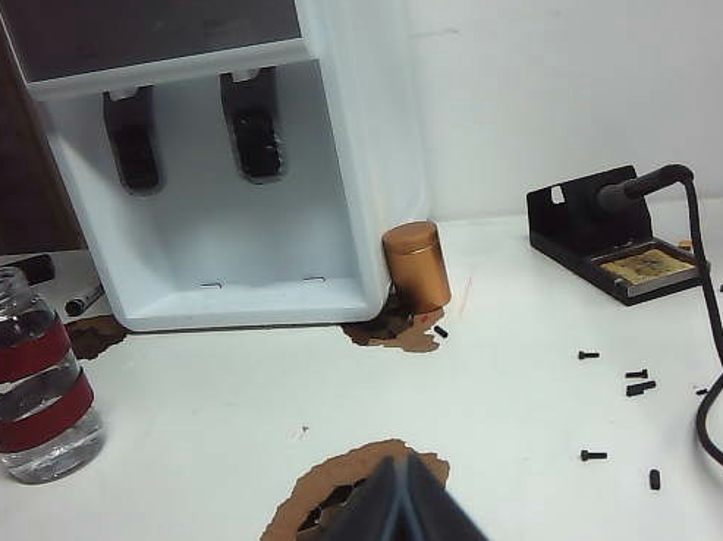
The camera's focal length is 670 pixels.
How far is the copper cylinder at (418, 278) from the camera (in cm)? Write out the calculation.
Actual span ≈ 7.8 cm
Edges: (406, 223), (426, 313)
Apparent span = √((426 − 406)² + (313 − 223)²) = 92 px
Depth = focal length × actual span / apparent span = 670 × 7.8 / 92 = 56.8 cm
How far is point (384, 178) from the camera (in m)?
0.572
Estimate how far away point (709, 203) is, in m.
0.685
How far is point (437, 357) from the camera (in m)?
0.494
